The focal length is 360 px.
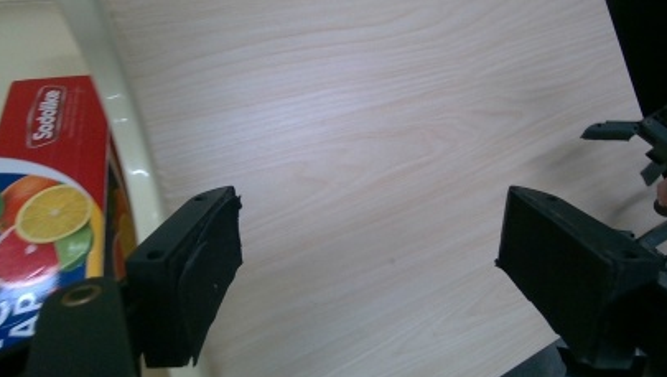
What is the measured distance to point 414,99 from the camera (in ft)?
1.14

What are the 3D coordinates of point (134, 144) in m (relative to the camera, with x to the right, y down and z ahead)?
(-0.080, -0.018, 0.142)

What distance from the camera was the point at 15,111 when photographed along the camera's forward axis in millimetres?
194

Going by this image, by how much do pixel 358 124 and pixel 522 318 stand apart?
0.866 feet

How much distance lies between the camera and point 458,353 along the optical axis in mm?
343

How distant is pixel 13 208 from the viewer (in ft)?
0.52

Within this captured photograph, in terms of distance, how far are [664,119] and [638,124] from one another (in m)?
0.02

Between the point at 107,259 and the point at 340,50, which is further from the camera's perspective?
the point at 340,50

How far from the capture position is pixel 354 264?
1.039ft

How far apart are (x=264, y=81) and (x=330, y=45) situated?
7.1 centimetres

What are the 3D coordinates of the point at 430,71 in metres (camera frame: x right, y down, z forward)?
(0.097, -0.117, 0.354)

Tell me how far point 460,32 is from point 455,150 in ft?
0.41

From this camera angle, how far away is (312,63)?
316 mm

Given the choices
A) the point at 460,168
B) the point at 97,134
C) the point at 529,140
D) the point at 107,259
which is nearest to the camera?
the point at 107,259

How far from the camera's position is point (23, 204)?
0.16 m

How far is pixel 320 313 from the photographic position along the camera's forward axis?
0.998 ft

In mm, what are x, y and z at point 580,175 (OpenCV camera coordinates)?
(284, -15, 407)

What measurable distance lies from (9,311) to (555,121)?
18.70 inches

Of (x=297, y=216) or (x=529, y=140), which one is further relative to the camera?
(x=529, y=140)

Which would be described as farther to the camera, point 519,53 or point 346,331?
point 519,53

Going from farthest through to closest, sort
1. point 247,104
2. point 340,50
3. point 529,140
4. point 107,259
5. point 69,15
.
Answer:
point 529,140 > point 340,50 > point 247,104 > point 107,259 > point 69,15

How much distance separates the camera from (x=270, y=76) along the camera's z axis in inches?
12.00

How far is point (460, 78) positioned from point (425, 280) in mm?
207
